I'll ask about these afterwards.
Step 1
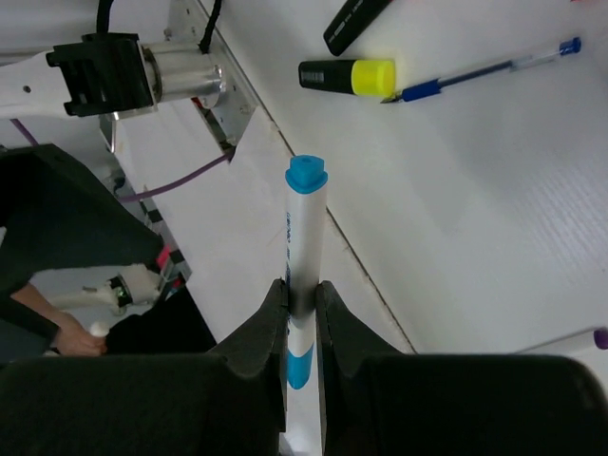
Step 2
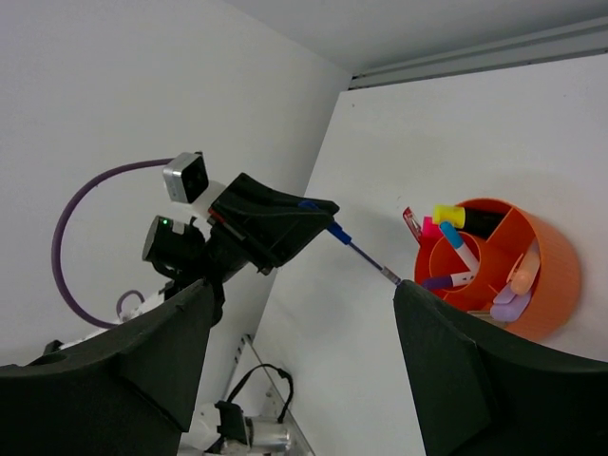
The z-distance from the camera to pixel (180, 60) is 83.9 centimetres.
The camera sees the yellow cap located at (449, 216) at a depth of 40.7 centimetres.
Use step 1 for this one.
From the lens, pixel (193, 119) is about 56.3 centimetres away.
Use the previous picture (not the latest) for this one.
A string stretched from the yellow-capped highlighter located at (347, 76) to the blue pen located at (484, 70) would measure 11.0 centimetres.
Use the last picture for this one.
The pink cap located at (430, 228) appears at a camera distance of 42.8 centimetres.
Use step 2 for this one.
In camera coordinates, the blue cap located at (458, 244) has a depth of 38.0 centimetres.
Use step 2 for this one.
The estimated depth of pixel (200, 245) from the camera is 44.6 centimetres.
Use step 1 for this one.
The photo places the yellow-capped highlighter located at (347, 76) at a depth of 30.7 centimetres.
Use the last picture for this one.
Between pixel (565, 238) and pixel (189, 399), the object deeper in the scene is pixel (565, 238).
